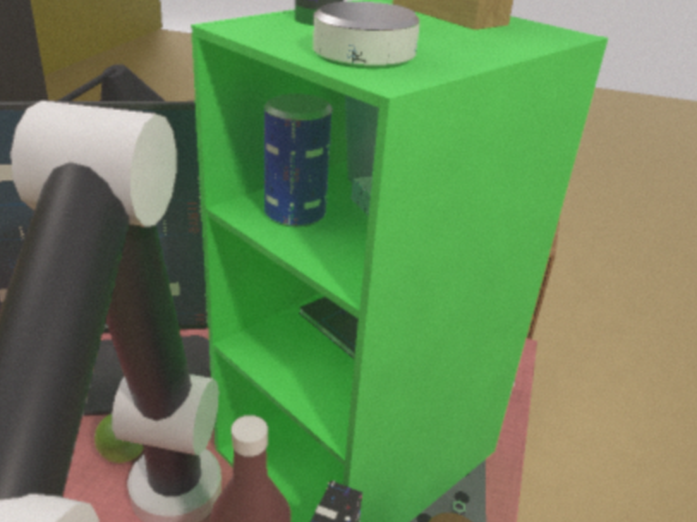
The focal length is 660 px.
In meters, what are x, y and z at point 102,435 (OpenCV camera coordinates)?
(-0.327, 0.231, 0.859)

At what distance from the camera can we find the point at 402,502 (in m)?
0.804

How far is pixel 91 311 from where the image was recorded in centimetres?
43.9

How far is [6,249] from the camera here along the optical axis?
876 millimetres

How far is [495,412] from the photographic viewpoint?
0.893m

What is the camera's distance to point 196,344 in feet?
3.598

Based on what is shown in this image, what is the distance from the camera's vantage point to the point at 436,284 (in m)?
0.629

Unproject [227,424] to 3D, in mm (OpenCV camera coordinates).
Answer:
(-167, 225, 900)

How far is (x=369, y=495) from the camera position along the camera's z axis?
0.730 m

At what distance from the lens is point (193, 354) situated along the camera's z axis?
1074 millimetres

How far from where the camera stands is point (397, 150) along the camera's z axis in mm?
498

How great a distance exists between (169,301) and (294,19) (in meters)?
0.302

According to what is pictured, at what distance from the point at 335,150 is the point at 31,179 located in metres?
0.399

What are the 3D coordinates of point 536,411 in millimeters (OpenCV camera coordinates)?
(558, 449, 2015)
